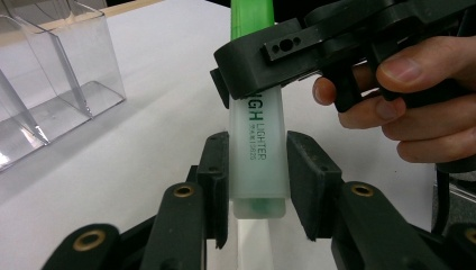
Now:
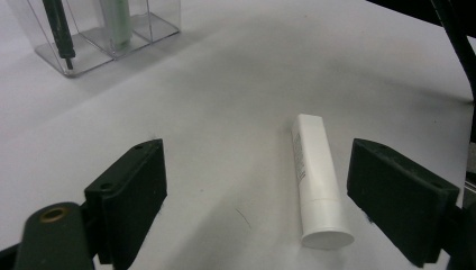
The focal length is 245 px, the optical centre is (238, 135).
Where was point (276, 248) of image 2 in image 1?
out of view
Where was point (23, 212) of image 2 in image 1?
out of view
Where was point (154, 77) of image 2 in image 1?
[90, 159]
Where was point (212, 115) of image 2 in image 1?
[150, 200]
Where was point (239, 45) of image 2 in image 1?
[189, 106]
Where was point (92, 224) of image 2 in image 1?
on the gripper
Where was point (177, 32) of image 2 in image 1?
[123, 100]
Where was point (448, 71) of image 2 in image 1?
hidden
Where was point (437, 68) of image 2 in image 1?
hidden
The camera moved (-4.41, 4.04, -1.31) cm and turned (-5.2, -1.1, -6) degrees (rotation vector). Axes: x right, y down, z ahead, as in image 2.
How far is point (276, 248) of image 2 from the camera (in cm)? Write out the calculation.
Same point in image 1: out of view, so can't triangulate
Depth ≈ 13.6 cm
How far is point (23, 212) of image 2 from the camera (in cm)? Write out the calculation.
Same point in image 1: out of view, so can't triangulate
Depth ≈ 12.8 cm
